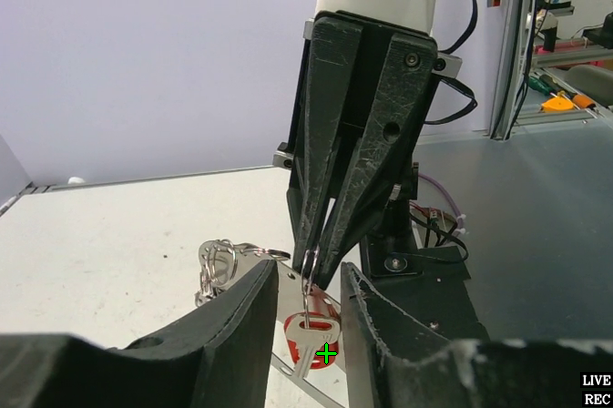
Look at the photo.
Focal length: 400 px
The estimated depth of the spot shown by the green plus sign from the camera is 7.0 in.
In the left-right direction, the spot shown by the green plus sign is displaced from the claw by 0.3 in right.
